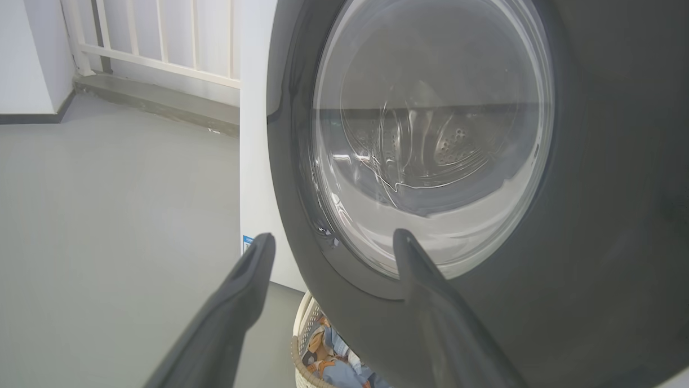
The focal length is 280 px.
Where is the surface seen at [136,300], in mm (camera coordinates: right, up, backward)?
(-444, -228, -567)

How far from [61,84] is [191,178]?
93.4 centimetres

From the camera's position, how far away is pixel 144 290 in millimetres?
594

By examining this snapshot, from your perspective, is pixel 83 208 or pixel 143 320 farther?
pixel 83 208

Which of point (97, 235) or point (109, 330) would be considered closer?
point (109, 330)

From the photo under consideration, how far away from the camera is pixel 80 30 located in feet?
4.739

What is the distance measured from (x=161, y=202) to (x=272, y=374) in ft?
2.167

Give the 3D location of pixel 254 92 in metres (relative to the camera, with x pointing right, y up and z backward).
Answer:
(-0.143, 0.162, -0.450)

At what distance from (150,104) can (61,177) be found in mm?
682

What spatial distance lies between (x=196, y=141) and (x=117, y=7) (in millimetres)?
778

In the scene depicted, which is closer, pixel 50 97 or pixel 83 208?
pixel 83 208

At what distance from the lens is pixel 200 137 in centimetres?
134.2

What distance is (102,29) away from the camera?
141.0 centimetres

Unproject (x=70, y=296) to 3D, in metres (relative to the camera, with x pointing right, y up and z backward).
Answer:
(-0.573, -0.214, -0.541)

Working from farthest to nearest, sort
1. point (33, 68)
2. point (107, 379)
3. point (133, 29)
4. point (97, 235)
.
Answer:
point (133, 29) > point (33, 68) > point (97, 235) > point (107, 379)

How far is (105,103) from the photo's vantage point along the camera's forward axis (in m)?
1.481

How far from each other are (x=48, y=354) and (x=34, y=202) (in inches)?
21.59

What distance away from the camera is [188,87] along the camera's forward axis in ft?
5.054

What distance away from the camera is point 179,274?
650 millimetres

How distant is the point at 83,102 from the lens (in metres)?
1.426

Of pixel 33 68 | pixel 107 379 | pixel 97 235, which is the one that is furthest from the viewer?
pixel 33 68

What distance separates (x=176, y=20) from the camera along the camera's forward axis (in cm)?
130.1

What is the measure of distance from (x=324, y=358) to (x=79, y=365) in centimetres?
42.7
